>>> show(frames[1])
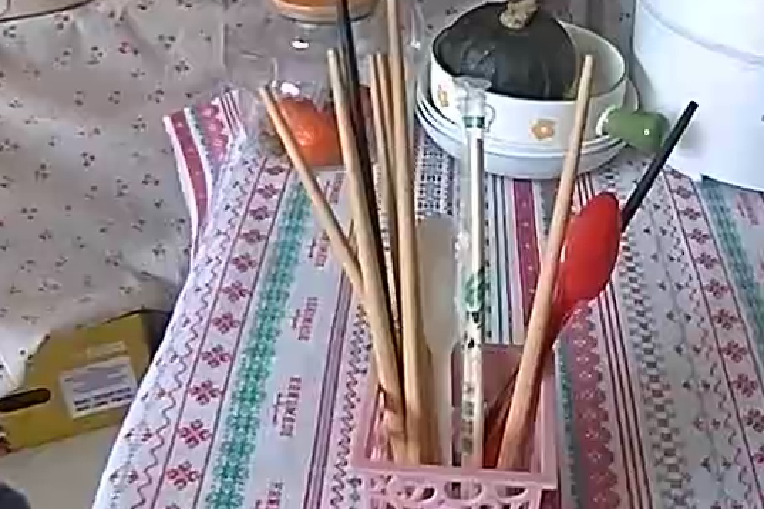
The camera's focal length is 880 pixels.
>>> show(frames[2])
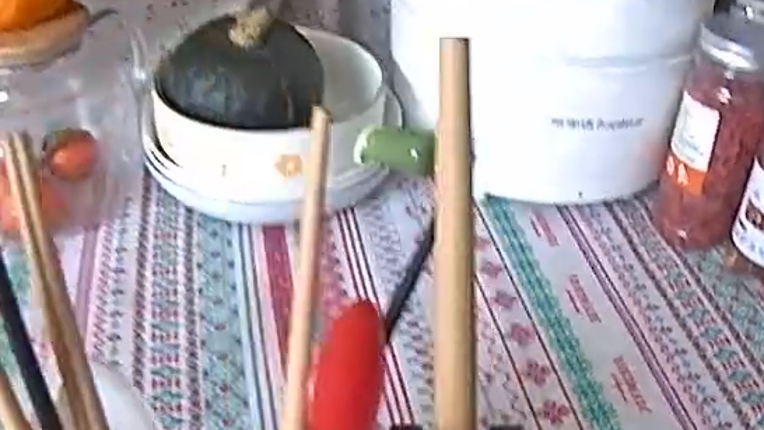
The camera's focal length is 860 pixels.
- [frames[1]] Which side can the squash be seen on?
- right
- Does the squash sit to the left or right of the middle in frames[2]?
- left
